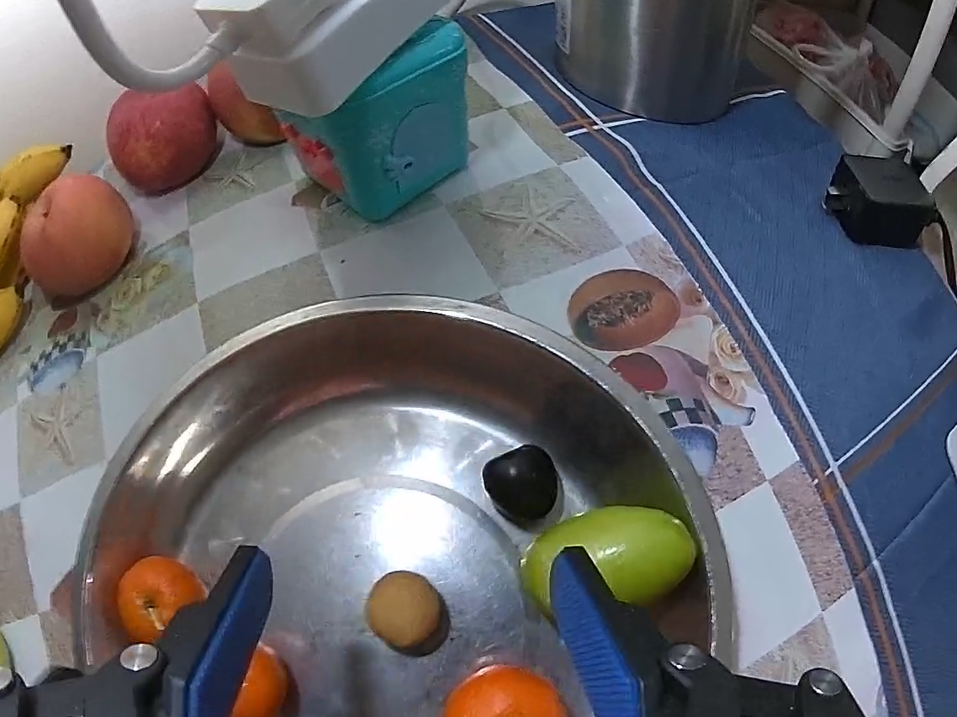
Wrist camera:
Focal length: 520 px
Looking at this photo directly, which side of the picture is the green fruit located at x=645, y=551 on, left or right?
Answer: right
After exchanging the two side halves of this picture, would the left half contain the green fruit located at x=645, y=551?
Answer: yes
